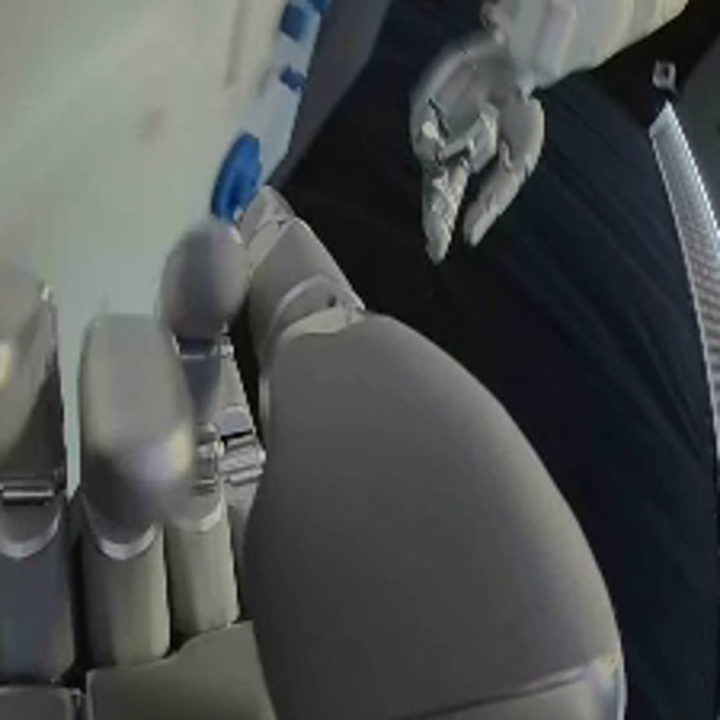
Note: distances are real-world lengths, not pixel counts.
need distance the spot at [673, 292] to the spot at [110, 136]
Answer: It's about 86.5 in.
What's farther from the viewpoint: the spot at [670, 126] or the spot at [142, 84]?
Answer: The spot at [670, 126], it's more distant.
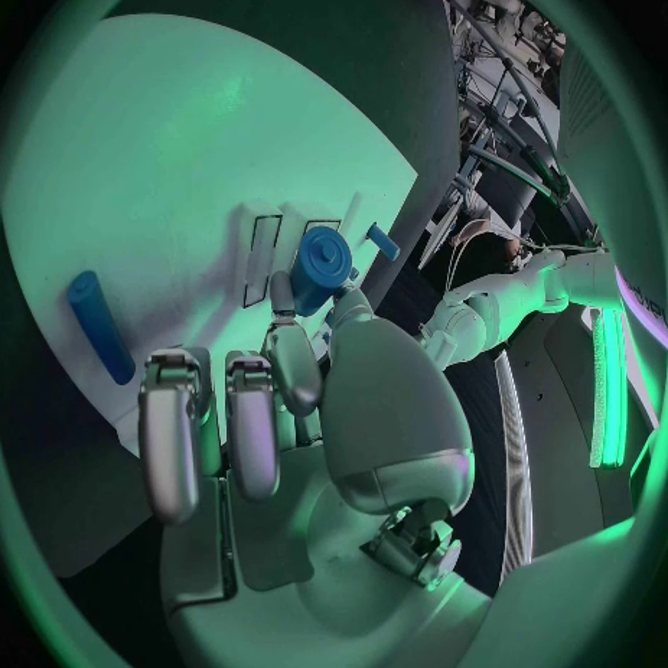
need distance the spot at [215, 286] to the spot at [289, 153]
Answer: It's about 3.1 in.
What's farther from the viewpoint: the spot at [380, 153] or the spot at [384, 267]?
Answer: The spot at [384, 267], it's more distant.
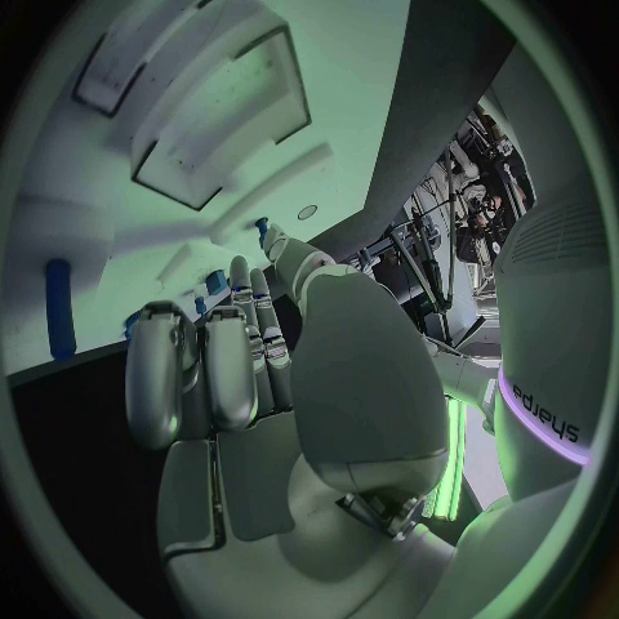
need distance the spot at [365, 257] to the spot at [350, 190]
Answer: It's about 45.3 in.
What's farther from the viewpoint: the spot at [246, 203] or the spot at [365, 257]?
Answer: The spot at [365, 257], it's more distant.
